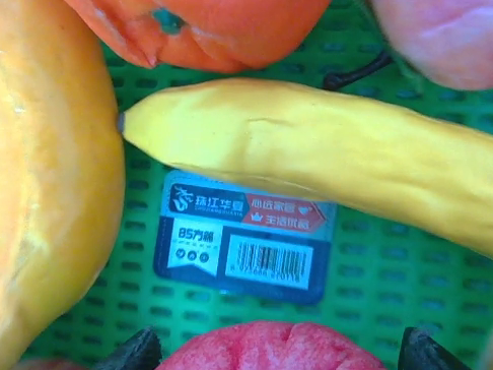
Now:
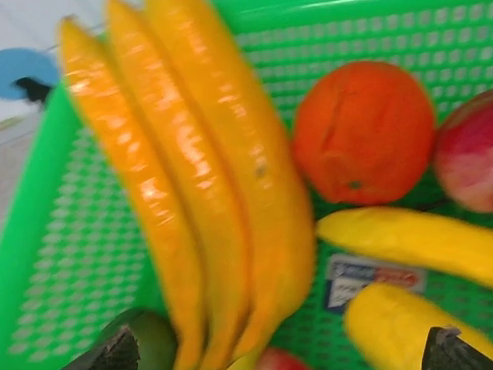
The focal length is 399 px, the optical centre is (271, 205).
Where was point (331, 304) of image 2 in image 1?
[171, 262]
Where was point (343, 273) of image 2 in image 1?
[190, 206]
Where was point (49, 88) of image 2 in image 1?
out of view
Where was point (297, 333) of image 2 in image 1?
[114, 314]
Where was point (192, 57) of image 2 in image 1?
out of view
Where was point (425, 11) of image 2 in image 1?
out of view
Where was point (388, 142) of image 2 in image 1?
out of view
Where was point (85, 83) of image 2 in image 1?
out of view
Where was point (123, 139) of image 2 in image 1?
out of view
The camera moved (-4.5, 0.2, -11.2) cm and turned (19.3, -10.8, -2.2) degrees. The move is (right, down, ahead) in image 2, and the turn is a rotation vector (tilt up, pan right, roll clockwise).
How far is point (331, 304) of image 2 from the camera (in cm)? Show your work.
Match in image 1: (171, 262)
Lens distortion: small
With the camera's turn undone = (171, 262) rotated by (-19.3, 10.8, 2.2) degrees = (237, 405)
Disparity in y = 405 - 304 = 101 px
Pixels from centre = 405 - 205 = 200 px
Depth = (focal length * move down - pixels from centre * move ahead) / disparity = (399 * 0.2 - 200 * (-11.2)) / 101 = (79.8 - (-2240)) / 101 = 2319.8 / 101 = 23.0 cm
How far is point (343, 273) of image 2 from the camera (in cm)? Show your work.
Match in image 1: (190, 206)
Lens distortion: small
With the camera's turn undone = (190, 206) rotated by (-19.3, 10.8, 2.2) degrees = (262, 343)
Disparity in x = 262 - 343 = -81 px
Pixels from centre = 262 - 271 = -9 px
Depth = (focal length * move right - pixels from centre * move ahead) / disparity = (399 * (-4.5) - (-9) * (-11.2)) / (-81) = (-1795.5 - 100.8) / (-81) = -1896.3 / (-81) = 23.4 cm
